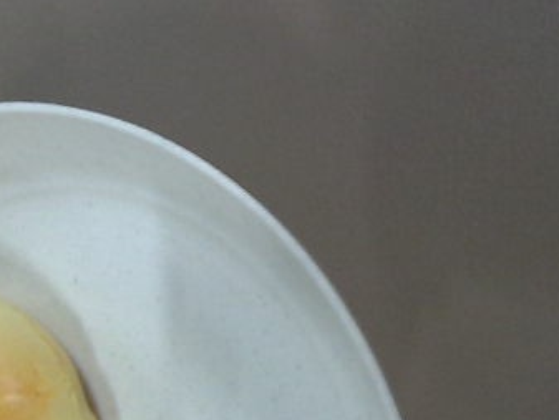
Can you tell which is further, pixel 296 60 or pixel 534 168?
pixel 296 60

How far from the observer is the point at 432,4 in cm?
26.4

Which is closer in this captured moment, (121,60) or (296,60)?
(296,60)

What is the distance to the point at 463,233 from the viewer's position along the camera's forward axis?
0.26 metres

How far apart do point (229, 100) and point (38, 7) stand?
0.10 meters

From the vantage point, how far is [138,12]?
1.040ft

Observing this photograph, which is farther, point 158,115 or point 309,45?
point 158,115

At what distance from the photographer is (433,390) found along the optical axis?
26.7 centimetres

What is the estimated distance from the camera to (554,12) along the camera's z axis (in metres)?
0.25

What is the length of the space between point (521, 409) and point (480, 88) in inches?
4.30

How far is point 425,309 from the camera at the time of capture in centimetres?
26.8

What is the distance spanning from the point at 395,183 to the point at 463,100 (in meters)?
0.04

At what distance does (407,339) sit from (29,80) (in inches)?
7.74

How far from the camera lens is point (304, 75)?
0.939 ft

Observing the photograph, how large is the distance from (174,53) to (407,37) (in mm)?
97

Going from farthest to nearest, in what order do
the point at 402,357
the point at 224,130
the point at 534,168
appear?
the point at 224,130 > the point at 402,357 > the point at 534,168

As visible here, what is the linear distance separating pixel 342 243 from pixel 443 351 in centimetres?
5.2

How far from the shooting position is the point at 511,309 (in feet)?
0.84

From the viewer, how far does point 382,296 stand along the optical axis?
0.27m

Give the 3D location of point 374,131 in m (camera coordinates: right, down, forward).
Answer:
(0.034, -0.028, 0.275)

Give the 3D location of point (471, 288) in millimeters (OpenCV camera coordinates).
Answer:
(66, 27, 261)

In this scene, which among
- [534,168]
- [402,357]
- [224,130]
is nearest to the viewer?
[534,168]

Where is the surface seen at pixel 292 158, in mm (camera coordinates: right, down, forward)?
(5, -19, 289)
